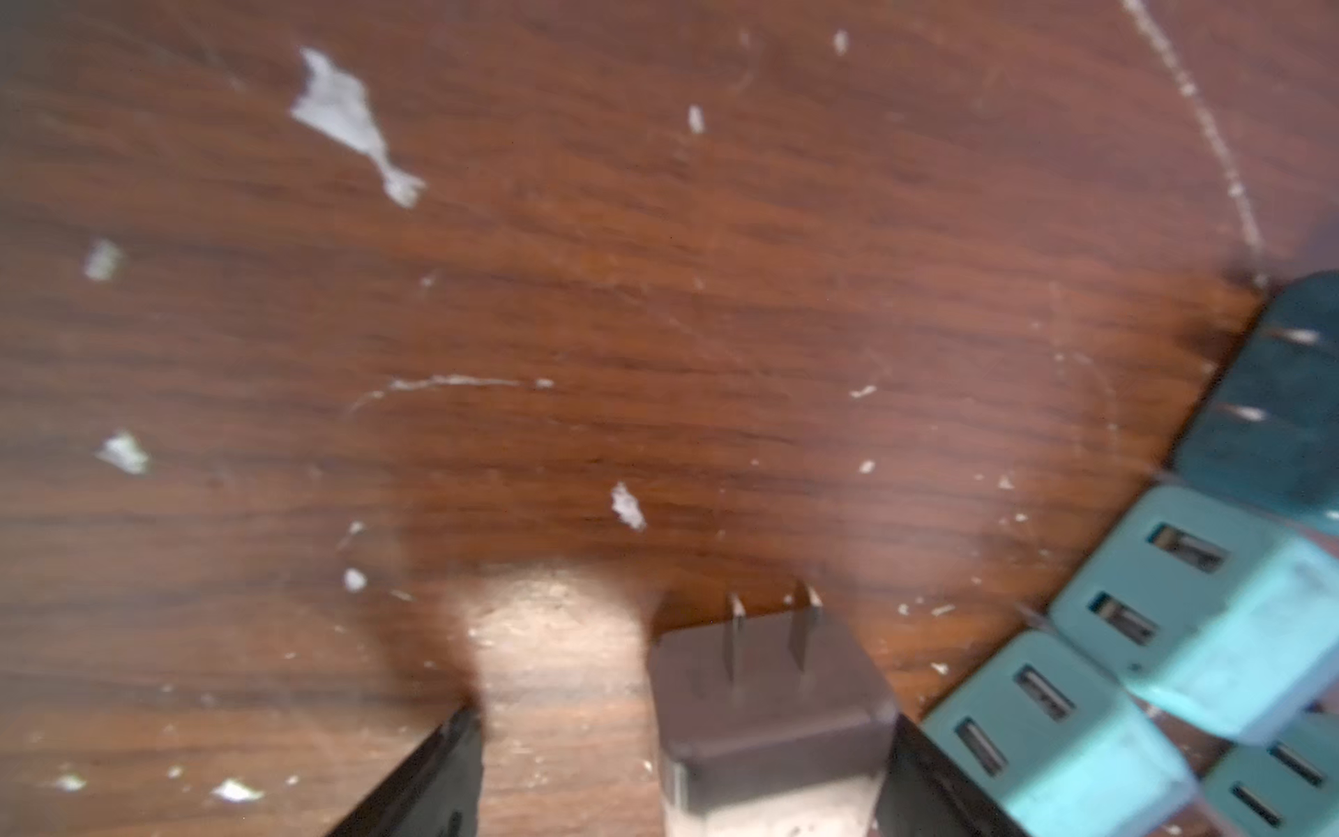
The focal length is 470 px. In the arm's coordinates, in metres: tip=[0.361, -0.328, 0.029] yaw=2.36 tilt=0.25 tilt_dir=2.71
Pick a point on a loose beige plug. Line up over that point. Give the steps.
Loose beige plug: pixel (768, 696)
Where the gripper would land: (669, 701)
Gap right in the image ≈ 0.015 m
Gap up in the image ≈ 0.013 m
Image right, in the arm's axes = (cos(yaw), sin(yaw)) = (cos(2.36), sin(2.36)) = (-0.710, 0.704)
Image up, in the arm's axes = (-sin(yaw), cos(yaw)) = (-0.704, -0.710)
Move = gap right * image right + gap up * image up = 0.015 * (-0.710, 0.704) + 0.013 * (-0.704, -0.710) = (-0.020, 0.001) m
Goal = tip + move = (0.361, -0.328) + (-0.020, 0.001) = (0.341, -0.327) m
Length of the move = sqrt((-0.020)^2 + 0.001^2) = 0.02002 m
Already lined up (within 0.02 m)? 0.02002 >= 0.02, so no
